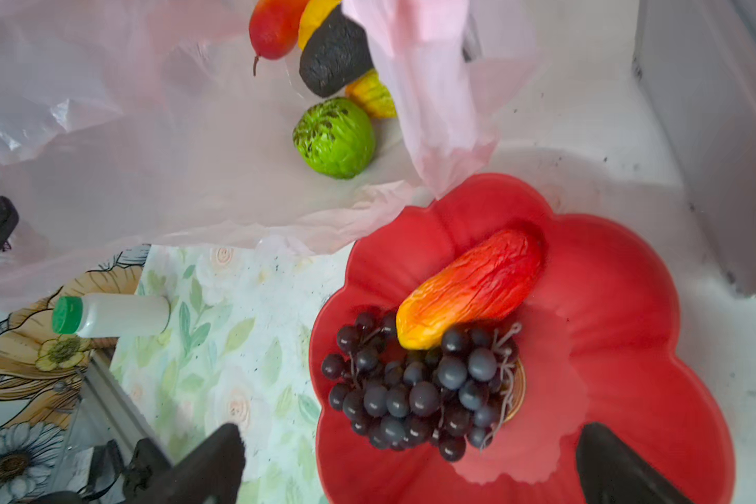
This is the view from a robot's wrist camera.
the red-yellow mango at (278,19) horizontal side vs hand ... Left
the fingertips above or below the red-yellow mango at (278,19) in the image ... Below
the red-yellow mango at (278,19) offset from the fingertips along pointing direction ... 33.7 cm
